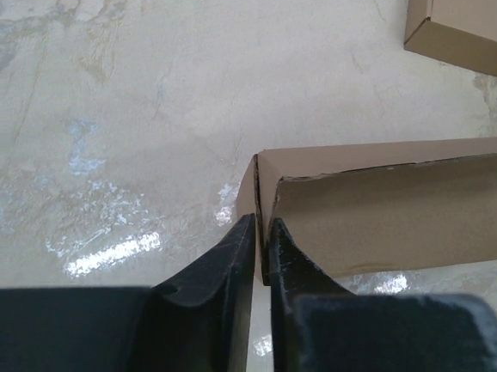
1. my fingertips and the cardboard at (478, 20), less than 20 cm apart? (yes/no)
No
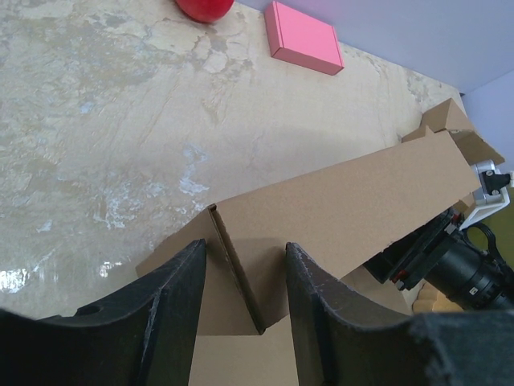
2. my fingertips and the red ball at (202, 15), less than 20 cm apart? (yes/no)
No
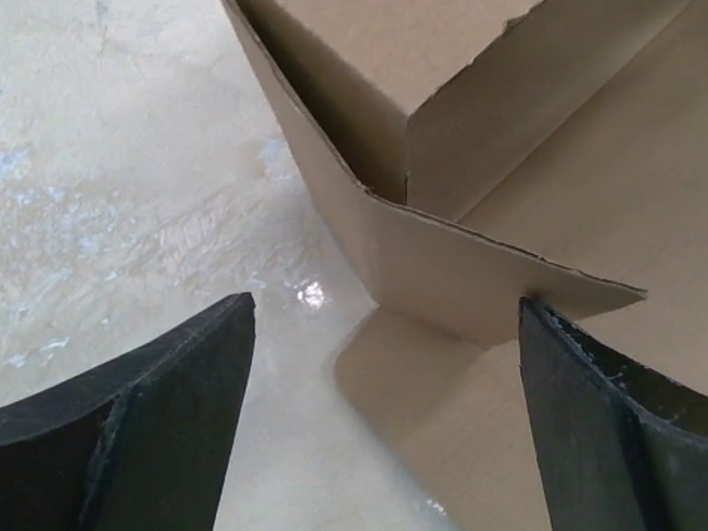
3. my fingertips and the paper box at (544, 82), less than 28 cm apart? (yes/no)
Yes
